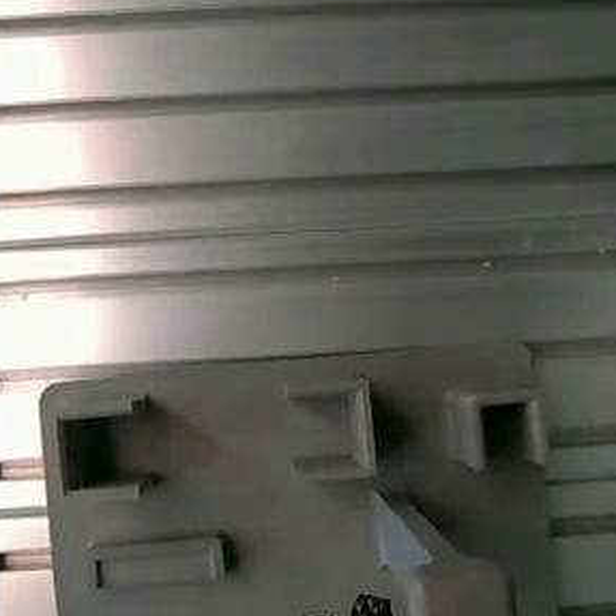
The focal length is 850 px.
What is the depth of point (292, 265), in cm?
37.9
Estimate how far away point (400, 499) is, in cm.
36.4
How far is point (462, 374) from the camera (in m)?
0.375
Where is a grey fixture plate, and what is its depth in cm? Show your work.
Pixel: (247, 505)
Edge pixels: (53, 567), (550, 534)
Size in pixels = √((550 − 53)² + (567 − 534)²) = 498 px
Real size ≈ 21.8 cm
Distance from the camera = focal length × real size ÷ size in pixels = 850 × 21.8 ÷ 498 = 37.2 cm
